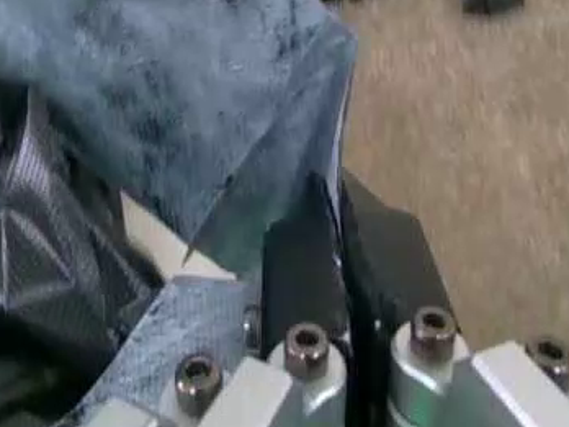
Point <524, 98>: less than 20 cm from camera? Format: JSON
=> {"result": false}
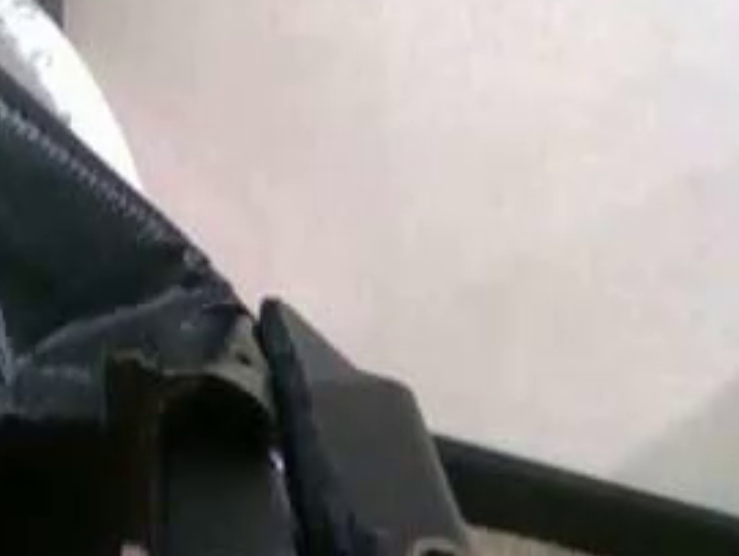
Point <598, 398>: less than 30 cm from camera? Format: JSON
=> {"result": false}
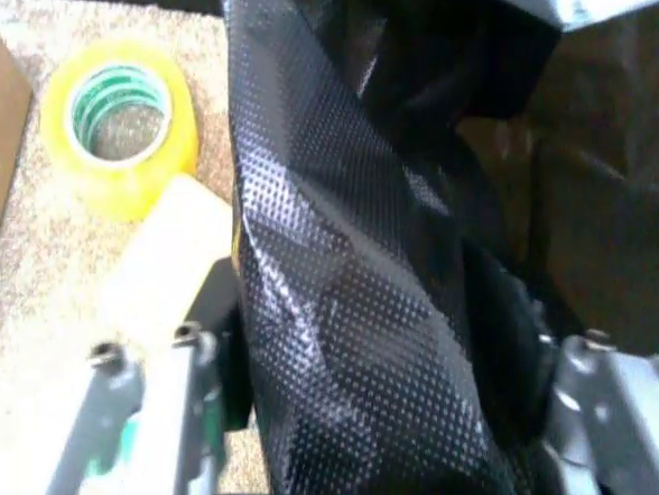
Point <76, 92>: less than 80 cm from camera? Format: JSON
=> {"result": true}
